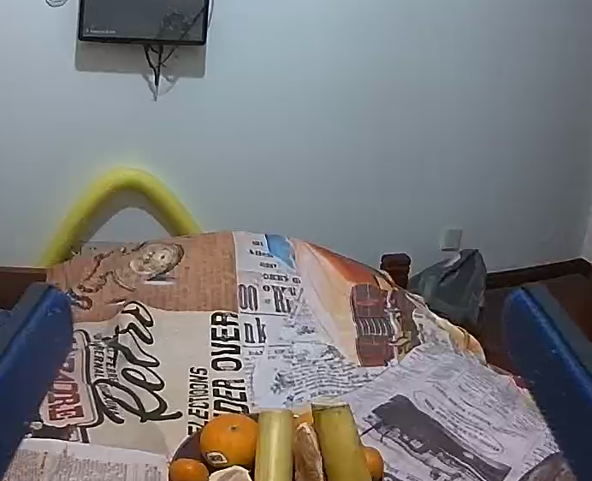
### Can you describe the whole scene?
Oranges and long yellowish-green pieces are gathered at the bottom of the view, in front of a surface draped with a cloth covered in vintage newspaper-style prints. Behind it, a curved yellow foam-like tube leans by a pale wall with a dark screen mounted high up, and a dark plastic bag sits to the right. Blue gripper fingers show at both sides of the view.

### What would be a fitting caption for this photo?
A plate of fruit sits in front of a retro newspaper-print cloth in a pale-walled room.

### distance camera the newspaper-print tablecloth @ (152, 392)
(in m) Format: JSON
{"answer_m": 0.61}

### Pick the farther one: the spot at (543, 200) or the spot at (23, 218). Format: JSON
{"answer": "spot at (543, 200)"}

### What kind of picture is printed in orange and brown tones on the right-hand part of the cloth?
A vintage car

